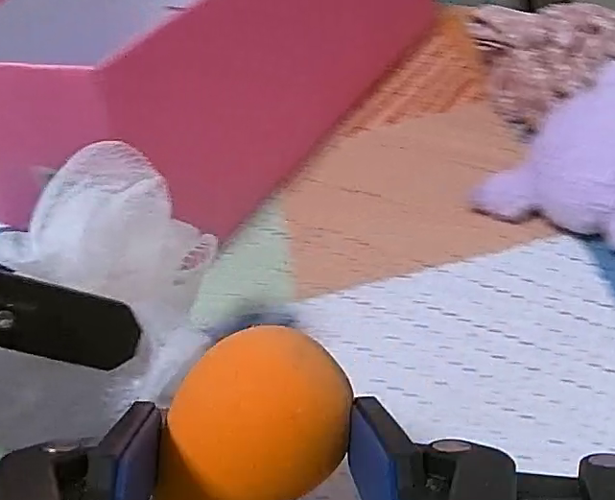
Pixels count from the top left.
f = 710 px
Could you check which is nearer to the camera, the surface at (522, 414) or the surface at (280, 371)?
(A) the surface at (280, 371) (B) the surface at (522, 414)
A
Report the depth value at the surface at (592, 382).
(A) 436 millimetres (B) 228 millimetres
B
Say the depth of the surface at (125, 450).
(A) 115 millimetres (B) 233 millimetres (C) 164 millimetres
A
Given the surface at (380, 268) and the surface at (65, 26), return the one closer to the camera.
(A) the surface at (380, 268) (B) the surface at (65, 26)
A
